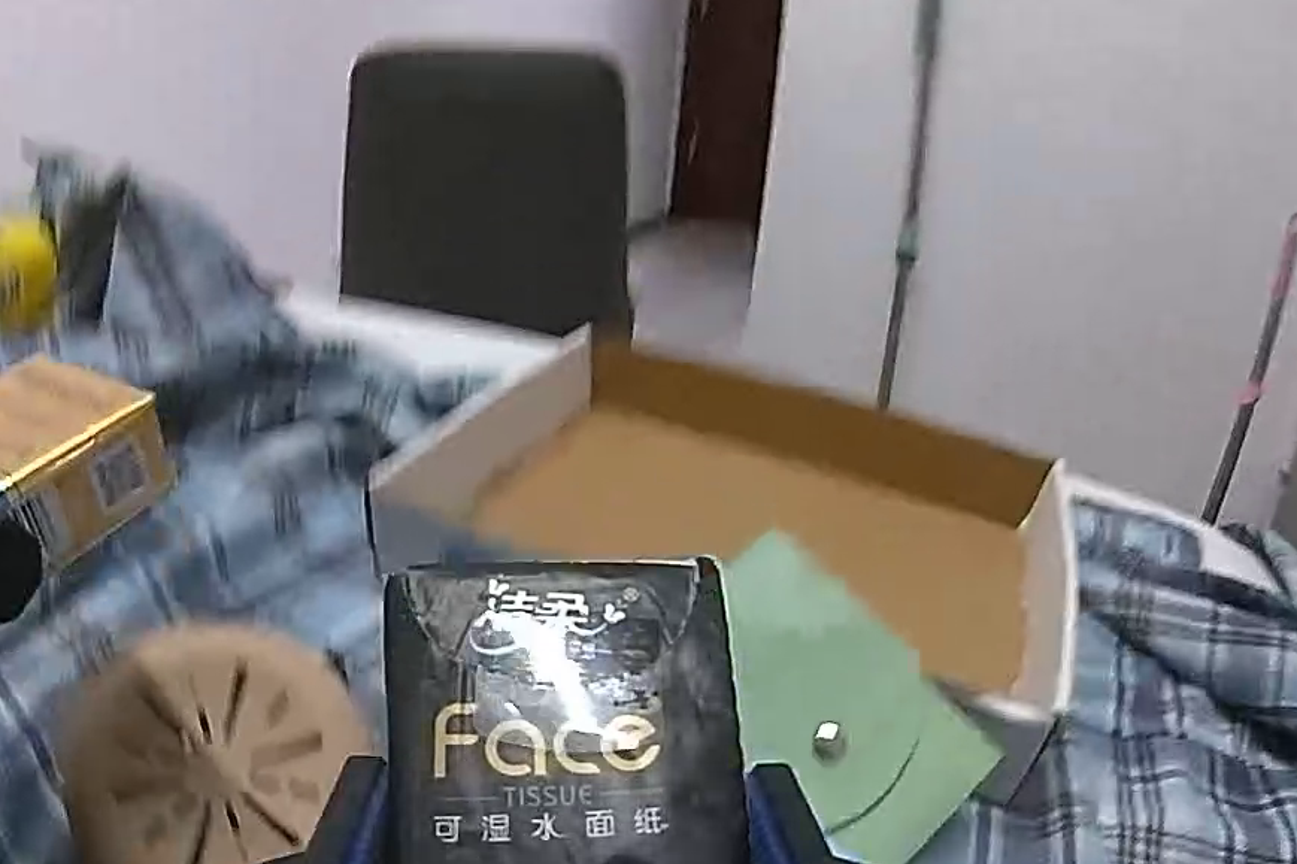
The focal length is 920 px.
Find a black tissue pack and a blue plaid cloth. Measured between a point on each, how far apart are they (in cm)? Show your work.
Black tissue pack: pixel (564, 752), depth ≈ 11.2 cm
Blue plaid cloth: pixel (1252, 814), depth ≈ 24.7 cm
Offset in the image plane ≈ 25.6 cm
Depth offset = 24.7 − 11.2 = 13.5 cm
Distance = √(offset in the image plane² + depth offset²) = √(25.6² + 13.5²) = 28.9 cm
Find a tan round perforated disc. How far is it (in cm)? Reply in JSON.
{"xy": [208, 746], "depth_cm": 21.4}
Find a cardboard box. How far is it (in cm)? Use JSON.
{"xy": [615, 449], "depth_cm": 43.0}
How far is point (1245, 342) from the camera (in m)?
1.070
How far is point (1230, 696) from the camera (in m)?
0.287
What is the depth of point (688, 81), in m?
3.837
